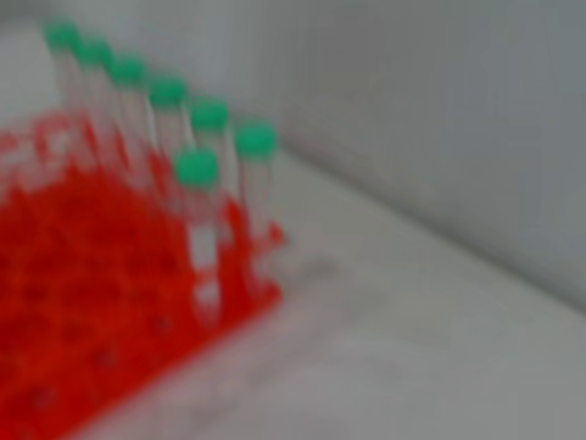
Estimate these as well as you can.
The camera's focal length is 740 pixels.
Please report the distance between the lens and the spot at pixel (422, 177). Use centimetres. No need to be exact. 51 cm
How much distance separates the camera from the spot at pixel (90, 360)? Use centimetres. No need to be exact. 38 cm
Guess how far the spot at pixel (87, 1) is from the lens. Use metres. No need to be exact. 0.70 m
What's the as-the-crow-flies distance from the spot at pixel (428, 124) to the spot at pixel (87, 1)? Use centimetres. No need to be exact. 38 cm
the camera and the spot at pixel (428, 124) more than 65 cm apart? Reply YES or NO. NO
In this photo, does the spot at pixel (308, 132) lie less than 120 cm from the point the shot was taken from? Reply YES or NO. YES
